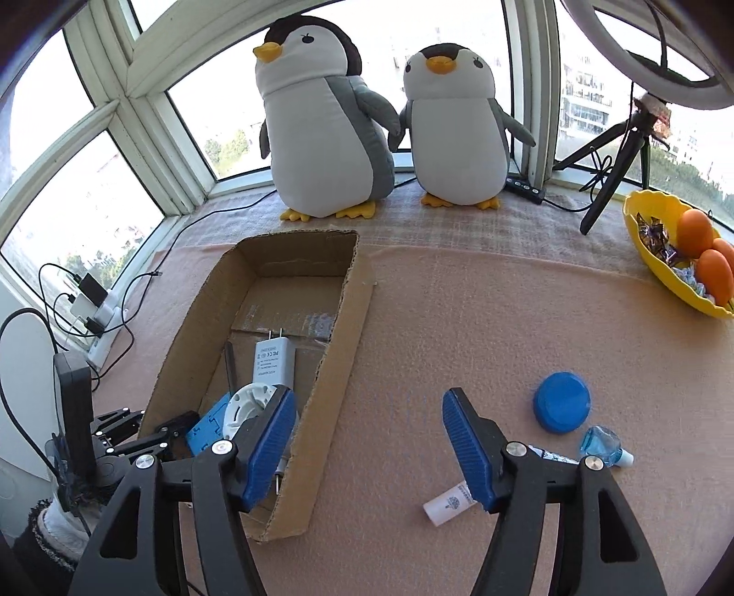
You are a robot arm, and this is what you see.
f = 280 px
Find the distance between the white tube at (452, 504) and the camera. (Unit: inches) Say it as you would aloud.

six inches

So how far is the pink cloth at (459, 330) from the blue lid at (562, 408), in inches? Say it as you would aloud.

five inches

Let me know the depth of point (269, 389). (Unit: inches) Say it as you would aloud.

eight inches

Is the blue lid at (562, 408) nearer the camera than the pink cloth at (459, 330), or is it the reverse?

the blue lid

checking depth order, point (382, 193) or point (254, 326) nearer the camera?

point (254, 326)

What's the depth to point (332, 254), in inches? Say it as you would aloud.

eleven inches

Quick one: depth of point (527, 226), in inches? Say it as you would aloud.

twelve inches

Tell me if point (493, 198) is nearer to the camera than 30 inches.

yes

